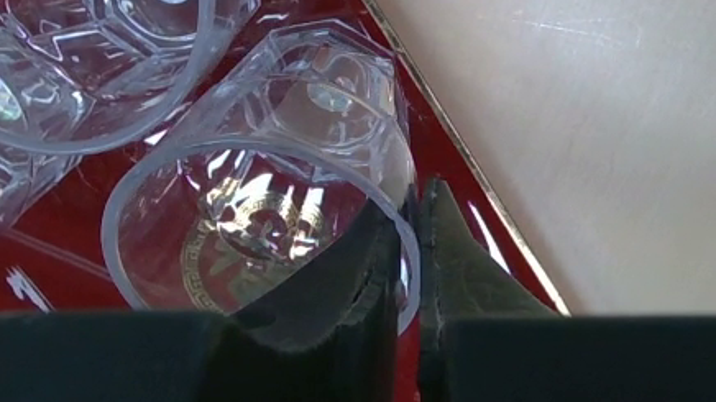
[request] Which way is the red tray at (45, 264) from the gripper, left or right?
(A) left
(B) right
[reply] (A) left
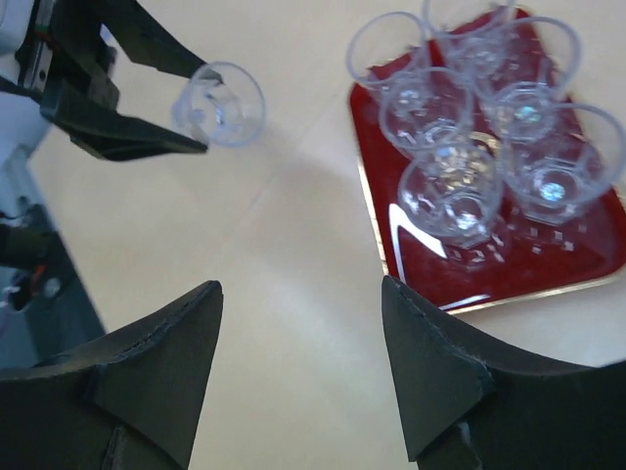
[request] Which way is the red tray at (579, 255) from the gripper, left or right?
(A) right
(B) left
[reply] (A) right
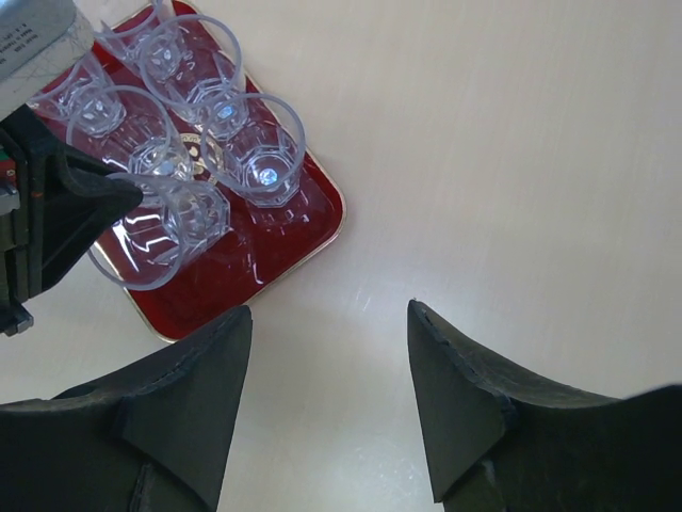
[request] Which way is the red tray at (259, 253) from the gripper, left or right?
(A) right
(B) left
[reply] (B) left
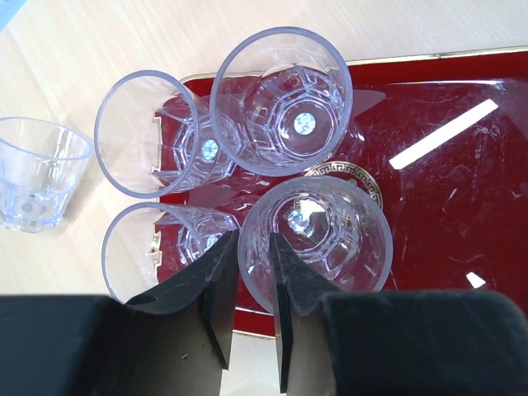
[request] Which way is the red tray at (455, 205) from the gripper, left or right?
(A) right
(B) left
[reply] (A) right
